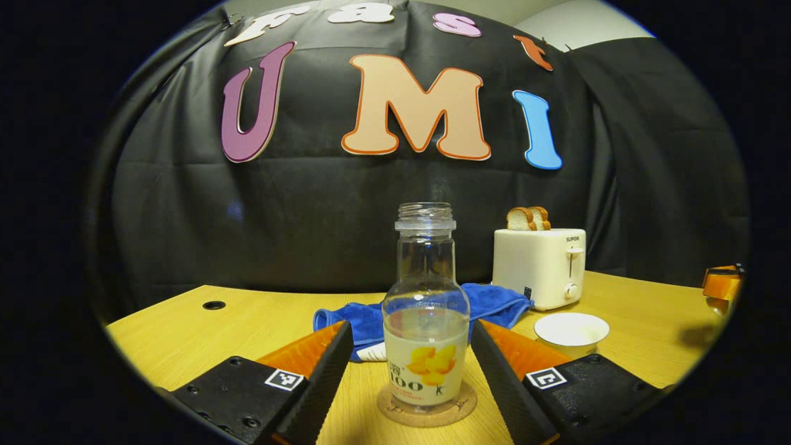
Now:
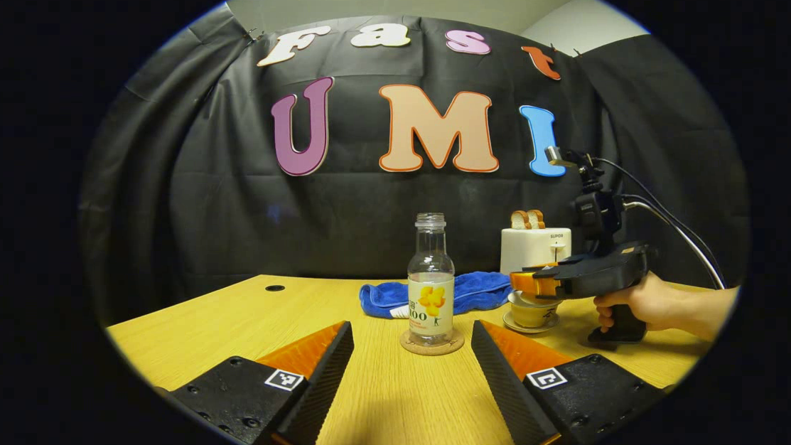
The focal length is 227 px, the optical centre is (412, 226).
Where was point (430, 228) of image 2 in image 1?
moved
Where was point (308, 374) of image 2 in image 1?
on the gripper
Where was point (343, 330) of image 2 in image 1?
on the gripper
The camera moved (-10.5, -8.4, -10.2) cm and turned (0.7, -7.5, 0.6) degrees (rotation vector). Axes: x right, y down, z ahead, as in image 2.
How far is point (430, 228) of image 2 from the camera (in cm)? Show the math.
Match in image 1: it moved, so can't triangulate
Depth by eye ≈ 26.7 cm
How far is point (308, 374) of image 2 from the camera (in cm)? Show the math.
Match in image 1: it moves with the camera, so can't triangulate
Depth by eye ≈ 6.9 cm
